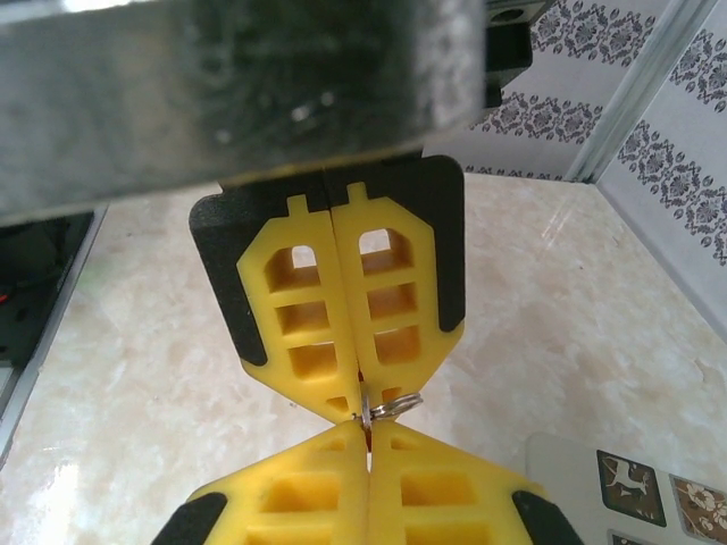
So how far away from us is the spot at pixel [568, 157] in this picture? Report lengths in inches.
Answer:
30.9 inches
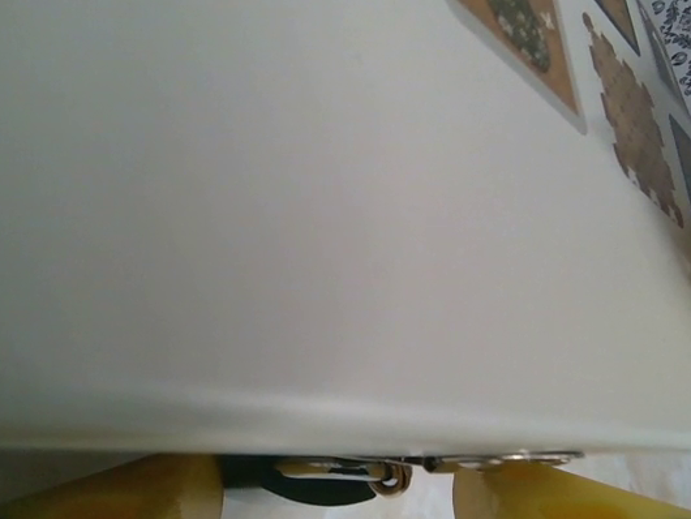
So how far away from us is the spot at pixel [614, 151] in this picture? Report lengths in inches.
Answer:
3.6 inches
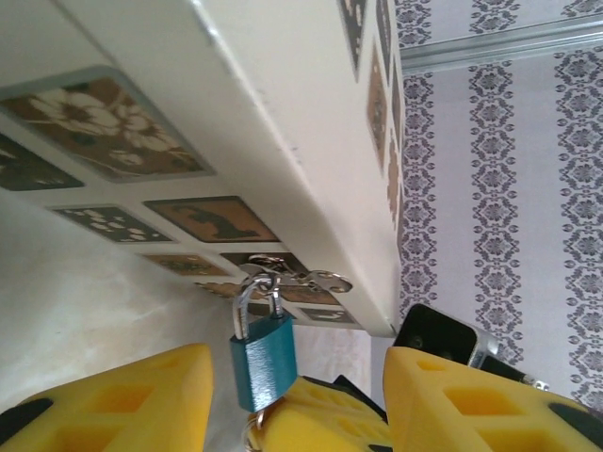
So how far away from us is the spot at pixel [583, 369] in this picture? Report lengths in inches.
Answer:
22.5 inches
